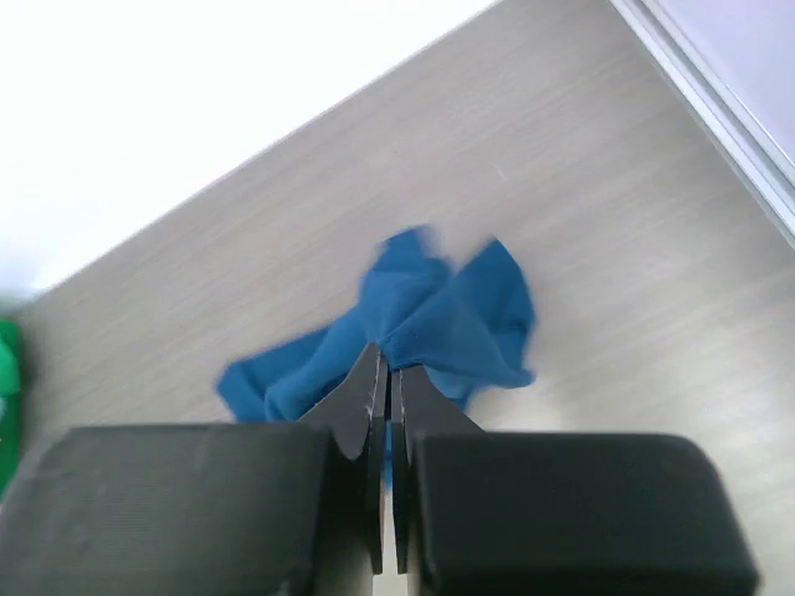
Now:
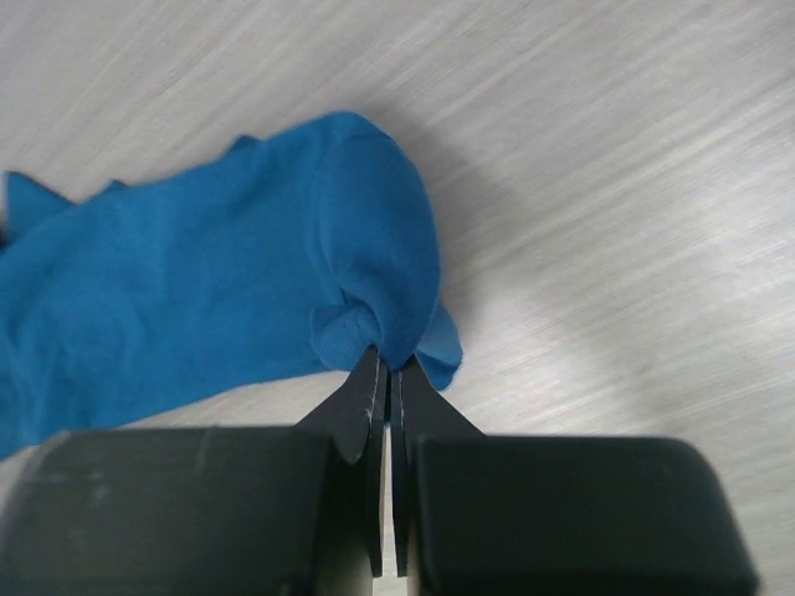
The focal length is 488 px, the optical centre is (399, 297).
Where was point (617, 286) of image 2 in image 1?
[626, 414]
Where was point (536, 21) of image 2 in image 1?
[571, 251]
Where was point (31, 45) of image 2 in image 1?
[245, 230]
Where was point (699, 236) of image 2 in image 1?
[678, 385]
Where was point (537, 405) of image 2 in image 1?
hidden
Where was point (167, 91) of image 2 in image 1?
[330, 265]
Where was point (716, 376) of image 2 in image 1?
hidden
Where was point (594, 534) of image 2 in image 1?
on the gripper
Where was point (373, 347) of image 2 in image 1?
on the gripper
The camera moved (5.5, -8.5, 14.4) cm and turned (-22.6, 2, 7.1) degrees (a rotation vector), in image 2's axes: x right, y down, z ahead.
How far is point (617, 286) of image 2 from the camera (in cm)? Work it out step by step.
Match in image 1: (626, 414)
Lens distortion: small
Without the rotation = (626, 414) rotated by (22.6, -2, -7.1) degrees = (605, 191)
Disparity in y = 191 − 286 = -95 px
Pixels from centre = 191 − 297 = -106 px
Depth = (focal length × move down − pixels from centre × move ahead) / disparity = (488 × (-8.5) − (-106) × 14.4) / (-95) = (-4148 − (-1526.4)) / (-95) = -2621.6 / (-95) = 27.6 cm
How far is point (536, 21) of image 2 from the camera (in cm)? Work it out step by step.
Match in image 1: (571, 251)
Lens distortion: small
Without the rotation = (571, 251) rotated by (22.6, -2, -7.1) degrees = (553, 16)
Disparity in x = 553 − 536 = 17 px
Pixels from centre = 553 − 399 = 154 px
Depth = (focal length × move right − pixels from centre × move ahead) / disparity = (488 × 5.5 − 154 × 14.4) / 17 = (2684 − 2217.6) / 17 = 466.4 / 17 = 27.4 cm
